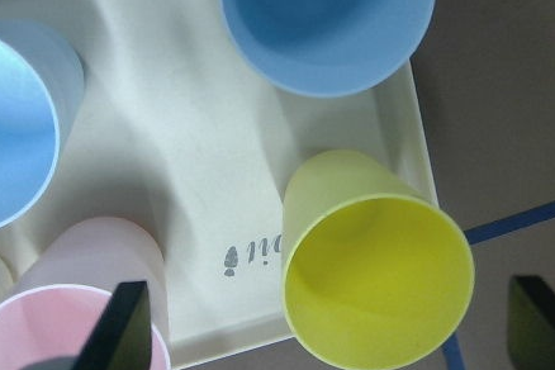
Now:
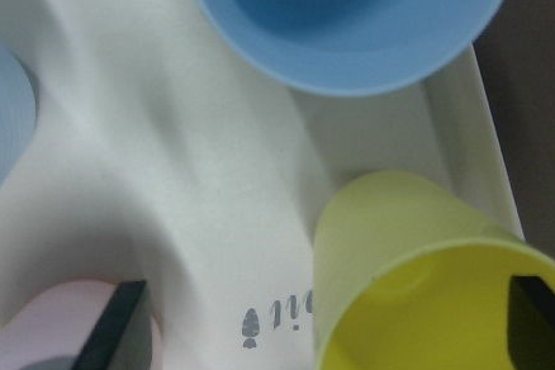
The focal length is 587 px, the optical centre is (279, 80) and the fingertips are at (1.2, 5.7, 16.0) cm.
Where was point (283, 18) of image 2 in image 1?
[275, 34]
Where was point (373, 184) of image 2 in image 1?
[330, 158]
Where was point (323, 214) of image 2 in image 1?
[292, 179]
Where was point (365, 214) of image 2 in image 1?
[324, 179]
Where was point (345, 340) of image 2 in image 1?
[301, 266]
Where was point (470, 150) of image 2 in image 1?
[403, 138]
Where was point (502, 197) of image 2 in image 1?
[424, 174]
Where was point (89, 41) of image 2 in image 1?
[128, 38]
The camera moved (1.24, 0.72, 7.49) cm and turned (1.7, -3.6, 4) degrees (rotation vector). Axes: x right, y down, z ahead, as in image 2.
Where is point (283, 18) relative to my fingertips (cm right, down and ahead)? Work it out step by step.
Match in image 1: (275, 34)
Lens distortion: small
Corrected for the turn = (275, 34) rotated by (-1.7, 3.6, -4) degrees = (309, 51)
Disparity in y = 51 - 18 = 33 px
Pixels from centre = 51 - 80 = -29 px
Depth = (focal length · move down - pixels from centre · move ahead) / disparity = (587 · 0.72 - (-29) · 7.49) / 33 = (422.64 - (-217.21)) / 33 = 639.85 / 33 = 19.4 cm
Right of the camera = (x - centre x) · depth / focal length = (283 - 279) · 19.4 / 587 = 0.1 cm
Down from the camera = (y - centre y) · depth / focal length = (18 - 80) · 19.4 / 587 = -2.0 cm
Offset = (right, down, depth) - fingertips = (0.1, -2.0, 19.4) - (1.2, 5.7, 16.0) = (-1.1, -7.7, 3.4) cm
Between the fingers? no
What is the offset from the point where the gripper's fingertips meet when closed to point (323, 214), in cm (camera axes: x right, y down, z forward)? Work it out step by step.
Match in image 1: (292, 179)
Lens distortion: small
Corrected for the turn = (292, 179) rotated by (-1.7, 3.6, -4) degrees = (337, 195)
Disparity in y = 195 - 214 = -19 px
Pixels from centre = 195 - 80 = 115 px
Depth = (focal length · move down - pixels from centre · move ahead) / disparity = (587 · 0.72 - 115 · 7.49) / (-19) = (422.64 - 861.35) / (-19) = -438.71 / (-19) = 23.1 cm
Right of the camera = (x - centre x) · depth / focal length = (323 - 279) · 23.1 / 587 = 1.7 cm
Down from the camera = (y - centre y) · depth / focal length = (214 - 80) · 23.1 / 587 = 5.3 cm
Offset = (right, down, depth) - fingertips = (1.7, 5.3, 23.1) - (1.2, 5.7, 16.0) = (0.5, -0.4, 7.1) cm
Between the fingers? no
